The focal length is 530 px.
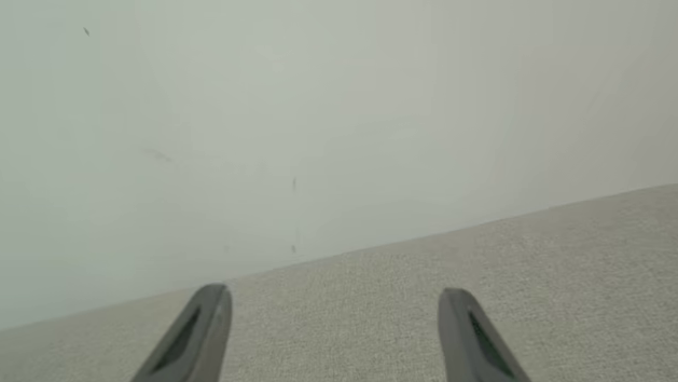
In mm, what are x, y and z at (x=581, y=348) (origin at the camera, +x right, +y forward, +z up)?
(129, 276, -84)

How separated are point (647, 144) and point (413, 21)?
0.337 metres

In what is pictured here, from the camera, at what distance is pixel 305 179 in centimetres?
69.6

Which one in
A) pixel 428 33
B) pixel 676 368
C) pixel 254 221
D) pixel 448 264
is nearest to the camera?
pixel 676 368

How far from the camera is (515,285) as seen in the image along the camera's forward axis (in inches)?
13.44

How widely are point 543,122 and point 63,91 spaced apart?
1.951 ft

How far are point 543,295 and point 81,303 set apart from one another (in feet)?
2.236

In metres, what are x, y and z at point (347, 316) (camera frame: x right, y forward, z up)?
(0.006, 0.352, -0.085)

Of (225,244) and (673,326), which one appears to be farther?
(225,244)

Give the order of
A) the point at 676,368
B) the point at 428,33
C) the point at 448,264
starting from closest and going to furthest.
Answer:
the point at 676,368
the point at 448,264
the point at 428,33

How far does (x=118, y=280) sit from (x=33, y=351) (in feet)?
1.122

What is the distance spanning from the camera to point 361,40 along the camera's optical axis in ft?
2.071

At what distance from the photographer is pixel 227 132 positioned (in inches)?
26.54

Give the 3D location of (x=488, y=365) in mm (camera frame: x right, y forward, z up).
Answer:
(25, 86, -29)

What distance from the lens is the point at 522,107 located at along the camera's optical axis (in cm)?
65.6

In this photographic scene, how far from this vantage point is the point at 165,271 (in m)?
0.748

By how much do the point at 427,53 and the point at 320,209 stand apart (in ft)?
0.785

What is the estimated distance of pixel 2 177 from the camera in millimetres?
701

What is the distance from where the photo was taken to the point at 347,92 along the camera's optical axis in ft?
2.142

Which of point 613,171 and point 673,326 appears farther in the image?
point 613,171

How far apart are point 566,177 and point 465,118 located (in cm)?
15.9

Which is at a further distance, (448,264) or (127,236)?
(127,236)

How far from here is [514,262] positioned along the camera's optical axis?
370 millimetres
